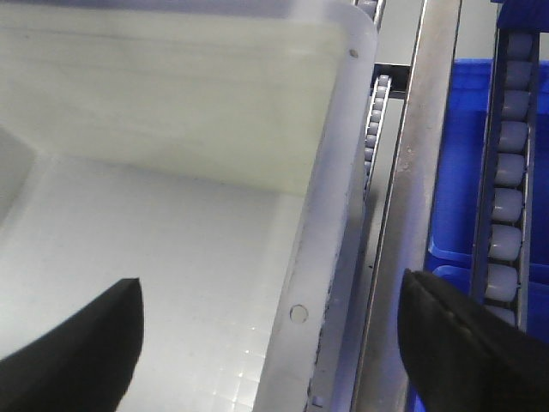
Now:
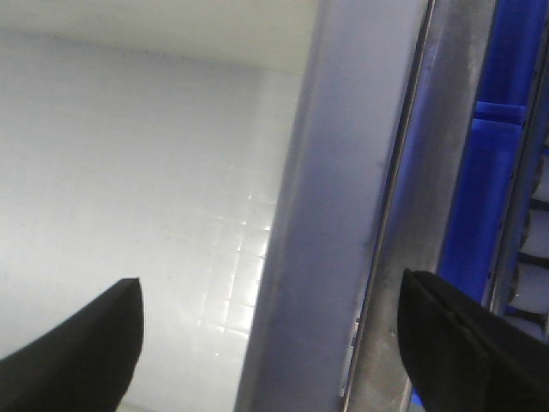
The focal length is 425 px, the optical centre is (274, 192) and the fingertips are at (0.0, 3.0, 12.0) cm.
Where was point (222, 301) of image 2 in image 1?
[235, 379]
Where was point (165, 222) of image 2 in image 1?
[194, 305]
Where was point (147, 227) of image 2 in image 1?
[177, 309]
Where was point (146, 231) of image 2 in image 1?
[176, 312]
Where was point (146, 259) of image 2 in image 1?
[173, 336]
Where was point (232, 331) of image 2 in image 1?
[242, 406]
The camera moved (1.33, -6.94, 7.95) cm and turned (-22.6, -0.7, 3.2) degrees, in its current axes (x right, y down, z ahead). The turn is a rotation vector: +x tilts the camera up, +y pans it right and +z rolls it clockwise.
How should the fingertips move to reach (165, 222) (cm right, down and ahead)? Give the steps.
In image 1: (194, 305)
Lens distortion: small
Corrected for the turn = (194, 305) rotated by (22.6, 0.7, -3.2) degrees = (203, 139)
Parallax in y = 139 - 222 = -83 px
Pixels from centre = 139 - 192 = -53 px
Depth = (focal length * move down - pixels from centre * move ahead) / parallax = (425 * (-6.94) - (-53) * 7.95) / (-83) = (-2949.5 - (-421.35)) / (-83) = -2528.15 / (-83) = 30.5 cm
Right of the camera = (x - centre x) * depth / focal length = (165 - 274) * 30.5 / 425 = -7.8 cm
Down from the camera = (y - centre y) * depth / focal length = (222 - 192) * 30.5 / 425 = 2.2 cm
Offset = (right, down, depth) - fingertips = (-7.8, 2.2, 30.5) - (0.0, 3.0, 12.0) = (-7.8, -0.8, 18.5) cm
If I closed now, would that point be between the fingertips? no
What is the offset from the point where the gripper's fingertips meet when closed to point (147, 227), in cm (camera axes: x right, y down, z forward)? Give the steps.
In image 1: (177, 309)
Lens distortion: small
Corrected for the turn = (177, 309) rotated by (22.6, 0.7, -3.2) degrees = (187, 143)
Parallax in y = 143 - 227 = -84 px
Pixels from centre = 143 - 192 = -49 px
Depth = (focal length * move down - pixels from centre * move ahead) / parallax = (425 * (-6.94) - (-49) * 7.95) / (-84) = (-2949.5 - (-389.55)) / (-84) = -2559.95 / (-84) = 30.5 cm
Right of the camera = (x - centre x) * depth / focal length = (147 - 274) * 30.5 / 425 = -9.1 cm
Down from the camera = (y - centre y) * depth / focal length = (227 - 192) * 30.5 / 425 = 2.5 cm
Offset = (right, down, depth) - fingertips = (-9.1, 2.5, 30.5) - (0.0, 3.0, 12.0) = (-9.1, -0.5, 18.5) cm
If I closed now, would that point be between the fingertips? no
